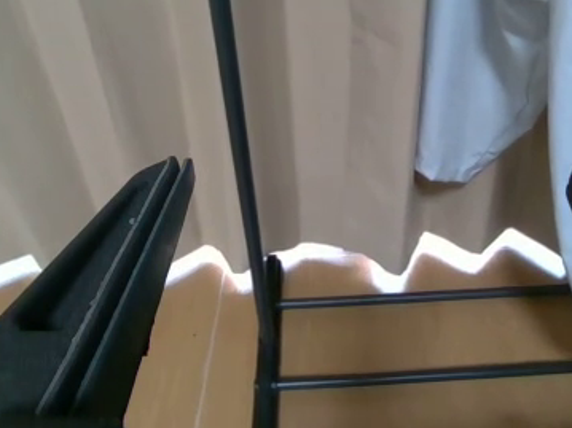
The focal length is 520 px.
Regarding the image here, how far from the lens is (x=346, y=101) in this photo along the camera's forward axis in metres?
0.807

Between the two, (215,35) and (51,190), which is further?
(51,190)

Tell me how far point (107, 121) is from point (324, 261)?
47.4cm

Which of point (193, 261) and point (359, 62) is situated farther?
point (193, 261)

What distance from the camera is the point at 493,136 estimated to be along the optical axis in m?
0.754

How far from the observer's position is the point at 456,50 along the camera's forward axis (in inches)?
26.72

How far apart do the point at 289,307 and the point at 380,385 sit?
0.218 meters

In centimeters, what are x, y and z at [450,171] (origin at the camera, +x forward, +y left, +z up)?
(78.9, -25.8, 6.7)

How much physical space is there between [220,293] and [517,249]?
579 millimetres

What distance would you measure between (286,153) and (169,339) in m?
0.382

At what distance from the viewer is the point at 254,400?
80.9 cm

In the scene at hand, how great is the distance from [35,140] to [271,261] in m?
0.452

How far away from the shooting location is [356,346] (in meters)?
0.883

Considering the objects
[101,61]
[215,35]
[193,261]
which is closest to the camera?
[215,35]

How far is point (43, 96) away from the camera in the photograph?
2.749 ft

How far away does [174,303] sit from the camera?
996 millimetres

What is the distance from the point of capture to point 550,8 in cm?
50.1

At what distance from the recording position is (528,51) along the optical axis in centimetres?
60.8

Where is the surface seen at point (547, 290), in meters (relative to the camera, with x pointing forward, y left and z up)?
(0.914, -0.481, -0.142)

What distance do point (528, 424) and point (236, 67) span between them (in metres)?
0.656

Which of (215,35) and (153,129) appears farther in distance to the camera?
(153,129)

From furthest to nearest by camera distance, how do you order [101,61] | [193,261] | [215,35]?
[193,261], [101,61], [215,35]

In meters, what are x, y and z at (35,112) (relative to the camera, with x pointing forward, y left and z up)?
(0.849, 0.387, 0.160)
